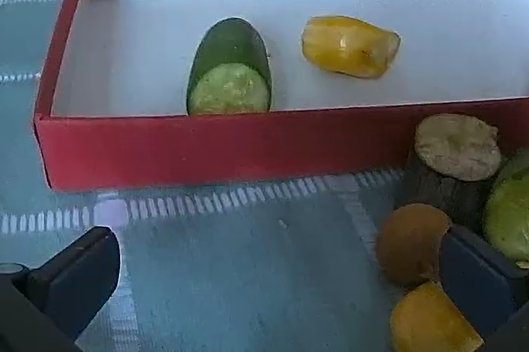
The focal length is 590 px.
grip width for the yellow fruit located at [349, 46] ... 0.027 meters
camera proximity the red box located at [111, 123] vs the yellow fruit located at [349, 46] ... the red box
longest extent of the yellow fruit located at [349, 46] ... 0.048 meters
